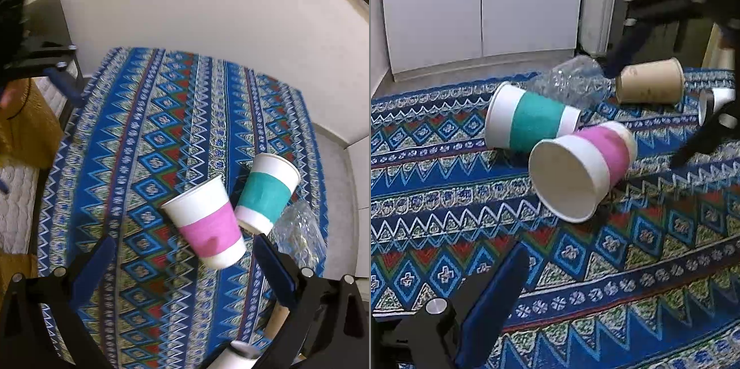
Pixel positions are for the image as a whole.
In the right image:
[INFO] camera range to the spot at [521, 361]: 0.193 meters.
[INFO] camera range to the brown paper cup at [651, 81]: 0.391 meters.
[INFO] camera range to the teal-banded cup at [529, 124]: 0.308 meters.
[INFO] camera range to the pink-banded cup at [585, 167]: 0.238 meters.
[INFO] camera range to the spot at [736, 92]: 0.145 meters.
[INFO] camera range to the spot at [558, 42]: 1.511 meters.
